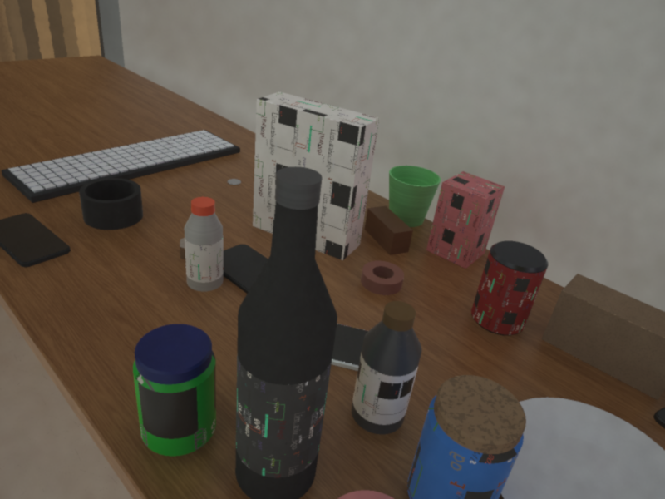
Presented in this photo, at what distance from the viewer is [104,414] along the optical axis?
0.526m

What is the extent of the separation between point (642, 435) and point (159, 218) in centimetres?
74.1

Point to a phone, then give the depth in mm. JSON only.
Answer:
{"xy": [30, 240], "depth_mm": 761}

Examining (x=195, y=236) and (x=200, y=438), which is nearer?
(x=200, y=438)

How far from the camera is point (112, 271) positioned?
0.733m

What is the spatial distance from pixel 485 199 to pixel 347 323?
0.928ft

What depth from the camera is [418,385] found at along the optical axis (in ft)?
1.994

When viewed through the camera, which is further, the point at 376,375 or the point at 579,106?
the point at 579,106

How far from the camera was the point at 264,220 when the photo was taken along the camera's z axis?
0.865 m

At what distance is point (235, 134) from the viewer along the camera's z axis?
1.253m

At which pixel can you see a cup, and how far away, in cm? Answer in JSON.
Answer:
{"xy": [411, 196], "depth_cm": 90.0}

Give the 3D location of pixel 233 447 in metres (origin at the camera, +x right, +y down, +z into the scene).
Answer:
(-0.097, 0.193, 0.510)

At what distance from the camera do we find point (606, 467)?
0.532 m

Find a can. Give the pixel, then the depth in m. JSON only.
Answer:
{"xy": [509, 287], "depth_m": 0.661}

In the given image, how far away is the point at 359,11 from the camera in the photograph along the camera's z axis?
105.3cm

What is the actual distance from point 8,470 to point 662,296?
4.463ft

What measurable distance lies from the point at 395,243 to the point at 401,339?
1.198ft

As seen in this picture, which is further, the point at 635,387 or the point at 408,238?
the point at 408,238

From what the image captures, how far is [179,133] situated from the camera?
1.218 m

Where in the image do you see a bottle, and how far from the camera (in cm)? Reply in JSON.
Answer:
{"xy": [204, 246], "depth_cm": 67.9}

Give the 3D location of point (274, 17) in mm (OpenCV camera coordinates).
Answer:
(-137, -548, 1233)
